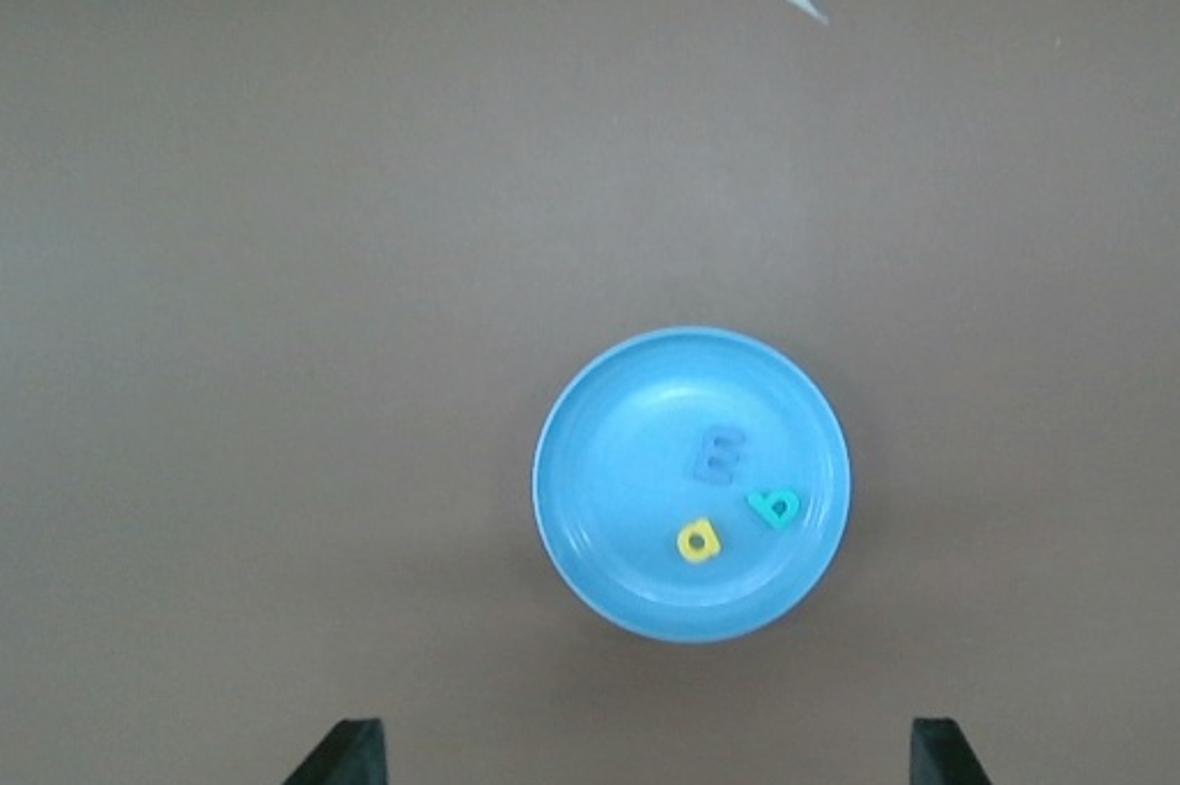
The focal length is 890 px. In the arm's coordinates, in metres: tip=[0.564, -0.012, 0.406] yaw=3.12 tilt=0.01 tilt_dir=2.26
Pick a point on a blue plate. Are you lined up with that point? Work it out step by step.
Blue plate: pixel (692, 455)
Going straight down, the gripper lands at: (686, 437)
Error right in the image ≈ 0.003 m
Error up in the image ≈ -0.011 m
Image right, in the arm's axes = (cos(yaw), sin(yaw)) = (cos(3.12), sin(3.12)) = (-1.000, 0.022)
Image up, in the arm's axes = (-sin(yaw), cos(yaw)) = (-0.022, -1.000)
Move = error right × image right + error up × image up = 0.003 × (-1.000, 0.022) + (-0.011) × (-0.022, -1.000) = (-0.003, 0.011) m
New position = tip + move = (0.564, -0.012) + (-0.003, 0.011) = (0.561, -0.001) m
Length of the move = √((-0.003)² + 0.011²) = 0.011 m
Lined up (within 0.02 m)? 0.011 < 0.02, so yes
